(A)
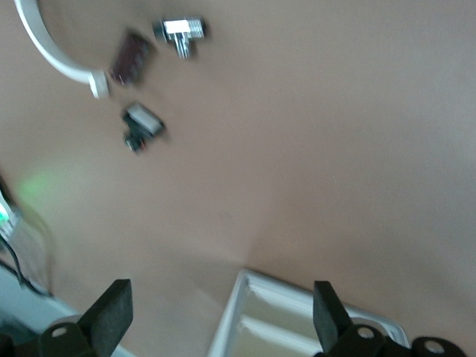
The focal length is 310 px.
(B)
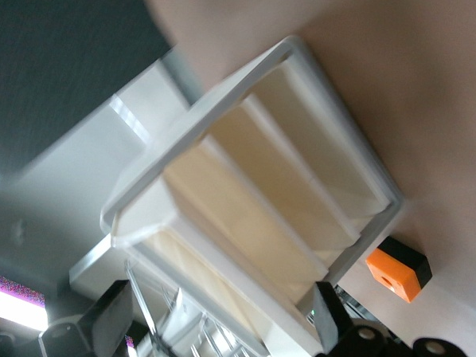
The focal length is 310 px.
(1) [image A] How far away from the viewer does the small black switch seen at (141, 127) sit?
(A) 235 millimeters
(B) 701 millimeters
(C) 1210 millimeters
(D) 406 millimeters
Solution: D
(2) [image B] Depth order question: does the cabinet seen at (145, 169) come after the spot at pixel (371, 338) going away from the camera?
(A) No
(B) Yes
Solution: B
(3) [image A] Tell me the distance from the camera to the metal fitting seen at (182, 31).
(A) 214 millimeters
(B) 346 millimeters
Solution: B
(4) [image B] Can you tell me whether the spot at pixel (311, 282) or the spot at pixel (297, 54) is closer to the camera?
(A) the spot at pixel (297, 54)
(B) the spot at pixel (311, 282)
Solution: A
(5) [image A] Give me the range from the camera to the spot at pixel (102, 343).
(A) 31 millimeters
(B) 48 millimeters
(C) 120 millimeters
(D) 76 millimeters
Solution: C
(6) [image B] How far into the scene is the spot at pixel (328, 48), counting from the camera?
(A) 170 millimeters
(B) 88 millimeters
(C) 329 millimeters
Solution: C
